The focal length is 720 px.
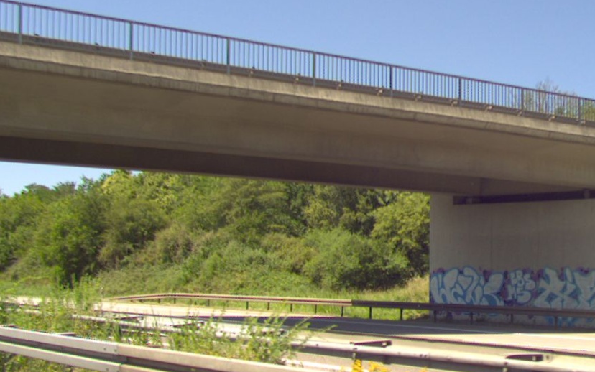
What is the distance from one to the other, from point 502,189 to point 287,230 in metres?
30.8

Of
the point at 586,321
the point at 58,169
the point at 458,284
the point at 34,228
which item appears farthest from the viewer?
the point at 34,228

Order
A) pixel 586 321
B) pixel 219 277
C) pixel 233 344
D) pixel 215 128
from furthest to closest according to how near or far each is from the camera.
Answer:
1. pixel 219 277
2. pixel 586 321
3. pixel 215 128
4. pixel 233 344

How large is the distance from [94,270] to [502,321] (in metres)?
44.3

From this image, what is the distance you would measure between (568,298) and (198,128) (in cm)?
1597

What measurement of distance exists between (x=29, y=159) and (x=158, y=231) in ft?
122

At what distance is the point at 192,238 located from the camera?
57.1 m

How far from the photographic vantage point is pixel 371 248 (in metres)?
49.8

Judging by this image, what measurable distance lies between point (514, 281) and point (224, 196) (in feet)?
103

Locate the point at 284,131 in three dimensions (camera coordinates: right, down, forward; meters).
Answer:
(-0.30, -1.60, 22.52)

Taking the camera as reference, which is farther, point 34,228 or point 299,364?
point 34,228

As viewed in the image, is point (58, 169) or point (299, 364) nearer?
point (299, 364)

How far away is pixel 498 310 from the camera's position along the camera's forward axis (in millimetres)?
30216

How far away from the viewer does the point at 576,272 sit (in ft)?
89.6

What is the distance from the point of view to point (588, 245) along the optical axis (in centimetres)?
2700

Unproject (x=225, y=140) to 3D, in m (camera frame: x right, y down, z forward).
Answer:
(-2.01, -1.25, 21.94)

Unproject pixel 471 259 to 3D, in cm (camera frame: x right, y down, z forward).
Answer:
(784, 320, 3168)

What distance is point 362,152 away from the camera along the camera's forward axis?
76.2ft

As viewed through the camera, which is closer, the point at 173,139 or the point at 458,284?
the point at 173,139

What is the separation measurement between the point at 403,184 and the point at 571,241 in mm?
7592

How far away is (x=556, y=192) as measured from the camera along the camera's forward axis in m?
28.8

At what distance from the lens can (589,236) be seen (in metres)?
27.0

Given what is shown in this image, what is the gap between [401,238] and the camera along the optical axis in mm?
49824
